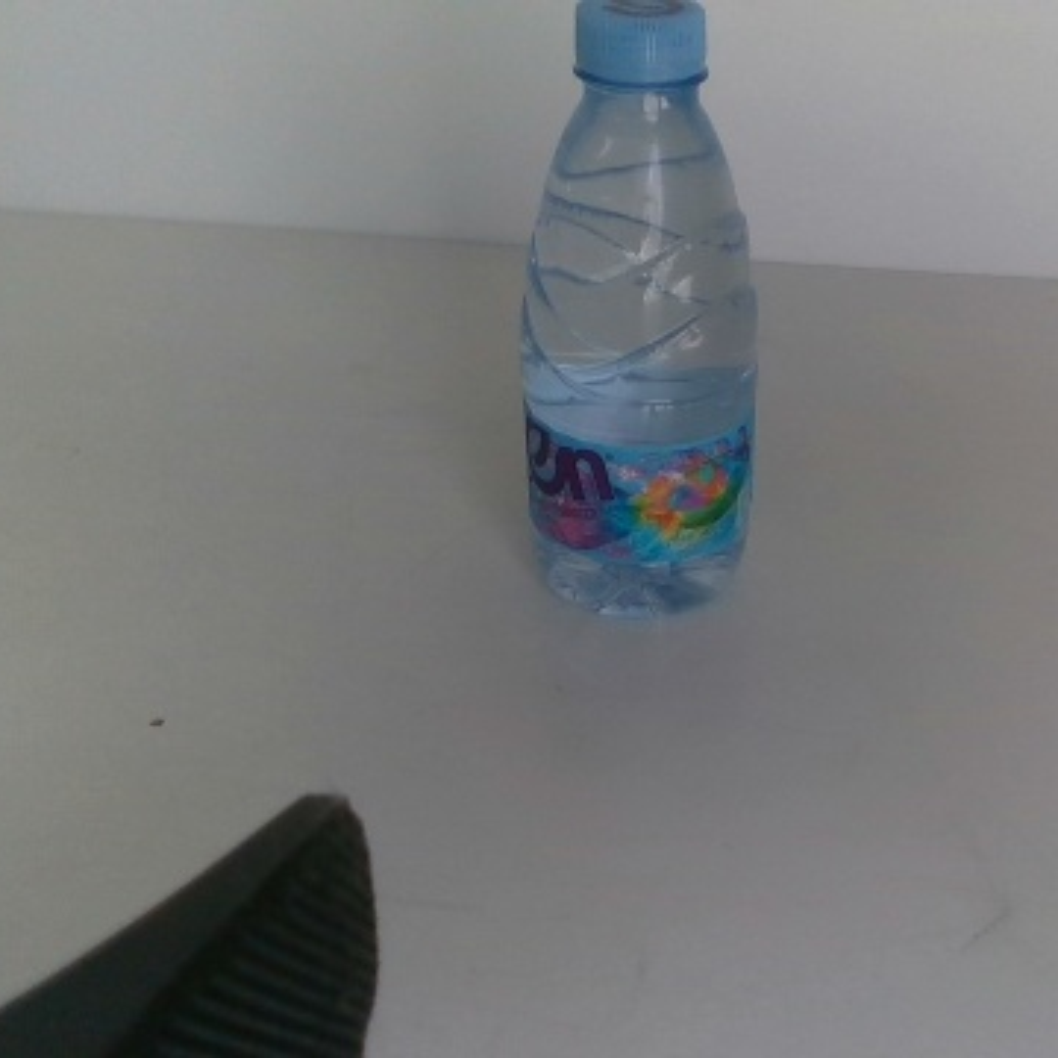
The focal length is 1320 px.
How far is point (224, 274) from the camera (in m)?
0.608
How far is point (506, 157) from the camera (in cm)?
60.8
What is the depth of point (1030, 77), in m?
0.577
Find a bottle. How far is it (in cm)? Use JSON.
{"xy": [642, 298], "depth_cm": 33.6}
